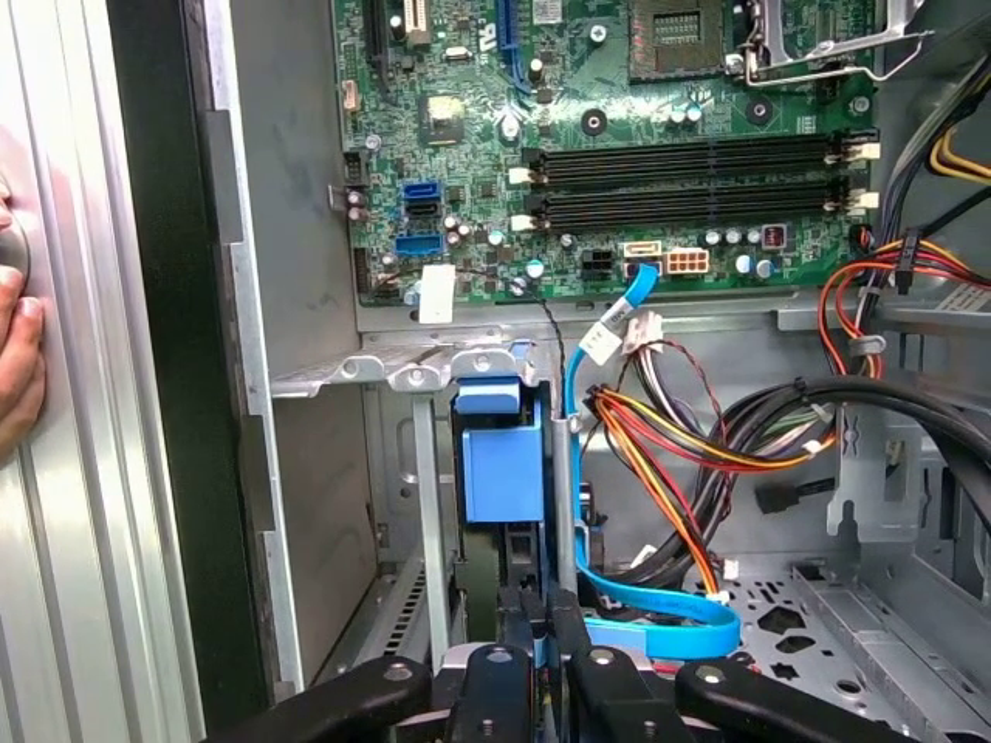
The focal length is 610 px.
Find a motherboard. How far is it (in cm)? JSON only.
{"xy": [542, 146], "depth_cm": 28.9}
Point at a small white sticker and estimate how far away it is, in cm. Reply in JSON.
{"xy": [438, 277], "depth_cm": 24.6}
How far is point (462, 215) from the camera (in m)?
0.296
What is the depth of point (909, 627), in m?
0.267
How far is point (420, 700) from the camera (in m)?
0.101
